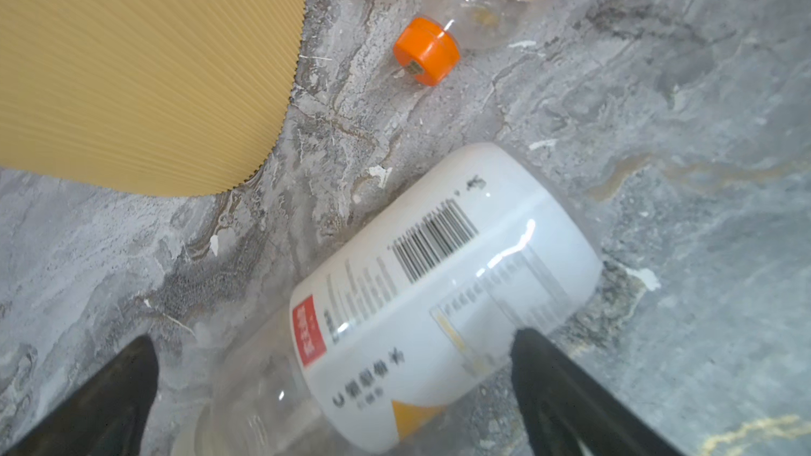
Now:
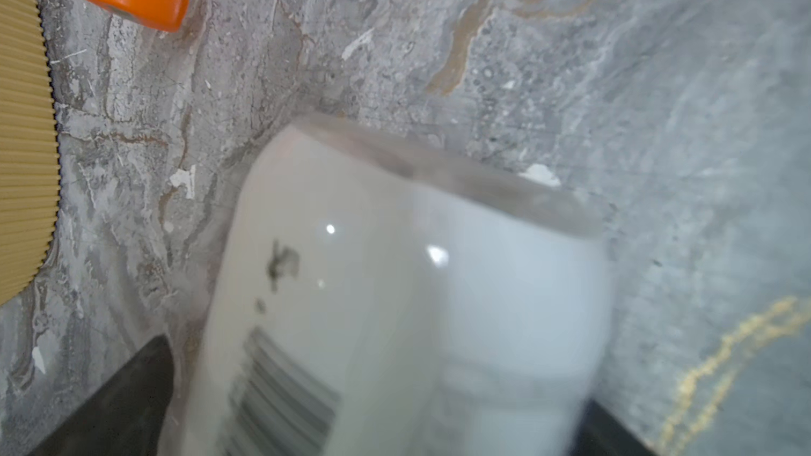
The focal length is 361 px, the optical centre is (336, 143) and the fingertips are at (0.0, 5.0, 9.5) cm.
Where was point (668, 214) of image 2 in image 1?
[729, 335]
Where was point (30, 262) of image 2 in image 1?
[236, 177]
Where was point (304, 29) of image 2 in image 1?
[507, 118]
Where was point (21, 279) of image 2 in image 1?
[224, 185]
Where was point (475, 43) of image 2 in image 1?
[628, 178]
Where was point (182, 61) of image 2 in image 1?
[406, 99]
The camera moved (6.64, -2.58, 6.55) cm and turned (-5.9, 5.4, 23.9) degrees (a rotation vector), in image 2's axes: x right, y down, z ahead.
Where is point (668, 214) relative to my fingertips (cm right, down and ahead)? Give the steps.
Match in image 1: (729, 335)
Lens distortion: small, but non-square pixels can throw off triangulation
Depth by eye ≈ 8.6 cm
Right of the camera = (x - centre x) × depth / focal length = (668 - 336) × 8.6 / 361 = 7.9 cm
Down from the camera = (y - centre y) × depth / focal length = (214 - 143) × 8.6 / 361 = 1.7 cm
From the fingertips = (right, down, depth) - fingertips = (7.9, 1.7, 8.6) - (0.0, 5.0, 9.5) = (7.9, -3.3, -0.9) cm
Between the fingers? no
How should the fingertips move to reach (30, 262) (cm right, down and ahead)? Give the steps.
Match in image 1: (236, 177)
Lens distortion: small
Without the rotation = (236, 177) rotated by (5.9, -5.4, -23.9) degrees = (216, 187)
Shift in x = 216 - 30 = 186 px
Pixels from centre = 216 - 336 = -120 px
Depth = (focal length × move right - pixels from centre × move ahead) / shift = (361 × 6.64 - (-120) × 6.55) / 186 = (2397.04 - (-786)) / 186 = 3183.04 / 186 = 17.1 cm
Right of the camera ≈ -14.5 cm
Down from the camera ≈ 5.3 cm
From the fingertips = (right, down, depth) - fingertips = (-14.5, 5.3, 17.1) - (0.0, 5.0, 9.5) = (-14.5, 0.3, 7.6) cm
Between the fingers? no
